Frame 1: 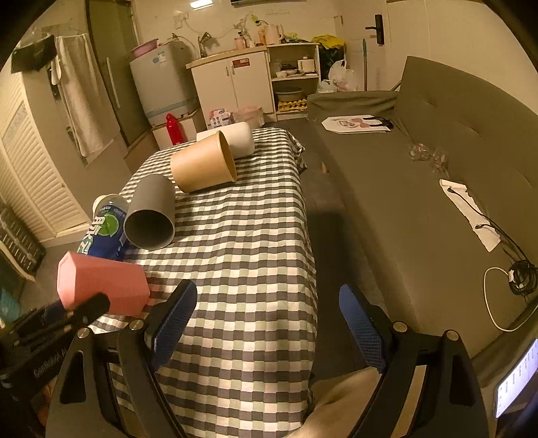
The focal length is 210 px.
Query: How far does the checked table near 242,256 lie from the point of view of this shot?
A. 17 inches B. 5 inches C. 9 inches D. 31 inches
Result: C
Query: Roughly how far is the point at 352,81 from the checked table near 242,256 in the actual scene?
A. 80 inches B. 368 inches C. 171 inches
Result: A
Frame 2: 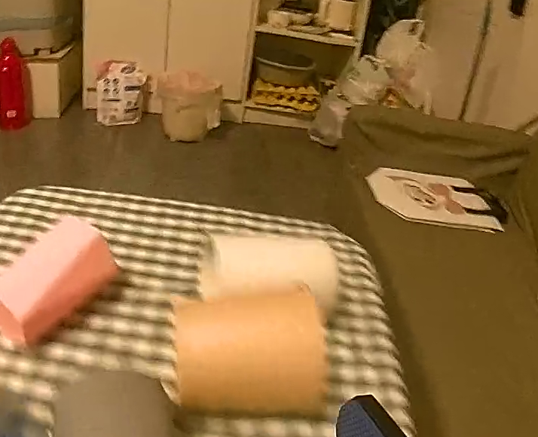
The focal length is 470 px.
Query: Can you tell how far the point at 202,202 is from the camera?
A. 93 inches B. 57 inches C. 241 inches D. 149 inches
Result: B
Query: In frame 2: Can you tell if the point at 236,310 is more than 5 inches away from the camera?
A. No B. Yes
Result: B
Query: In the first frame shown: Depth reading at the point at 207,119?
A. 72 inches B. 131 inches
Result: A
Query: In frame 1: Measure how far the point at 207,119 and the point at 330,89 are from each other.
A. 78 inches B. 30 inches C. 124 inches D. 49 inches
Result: D
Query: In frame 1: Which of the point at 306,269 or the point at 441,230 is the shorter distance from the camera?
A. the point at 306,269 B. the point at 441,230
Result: A
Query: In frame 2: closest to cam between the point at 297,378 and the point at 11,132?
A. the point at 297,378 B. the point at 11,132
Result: A
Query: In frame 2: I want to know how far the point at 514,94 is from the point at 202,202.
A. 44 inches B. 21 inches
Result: A
